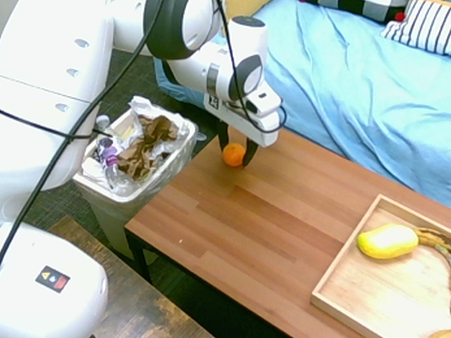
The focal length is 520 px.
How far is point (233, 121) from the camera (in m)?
1.162
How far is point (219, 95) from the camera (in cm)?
98.7
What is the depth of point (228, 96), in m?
0.978
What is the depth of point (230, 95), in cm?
97.1
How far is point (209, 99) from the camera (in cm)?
119.0
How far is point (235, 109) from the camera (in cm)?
114.2
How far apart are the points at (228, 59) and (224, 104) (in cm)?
21.0
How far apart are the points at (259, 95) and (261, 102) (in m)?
0.017
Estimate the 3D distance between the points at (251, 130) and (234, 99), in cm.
16.2
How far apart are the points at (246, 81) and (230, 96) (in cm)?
4.2
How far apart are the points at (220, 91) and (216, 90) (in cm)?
0.8
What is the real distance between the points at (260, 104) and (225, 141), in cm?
21.0
